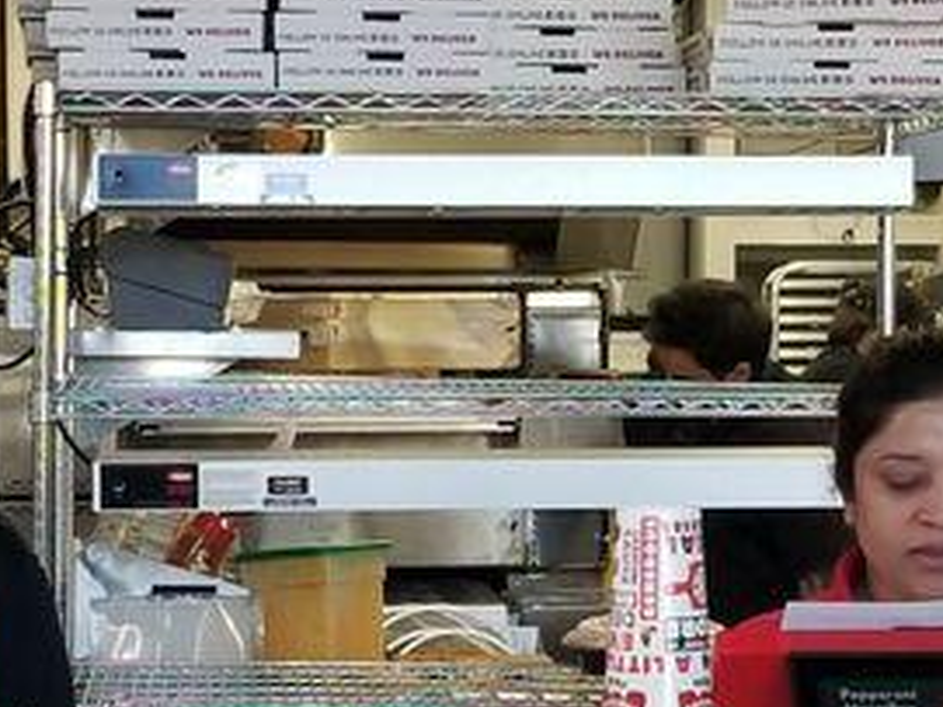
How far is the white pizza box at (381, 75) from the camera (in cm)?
328.7
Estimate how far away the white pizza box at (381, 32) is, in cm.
327.7
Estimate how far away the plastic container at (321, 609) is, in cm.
359.8
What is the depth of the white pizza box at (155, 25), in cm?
324.0
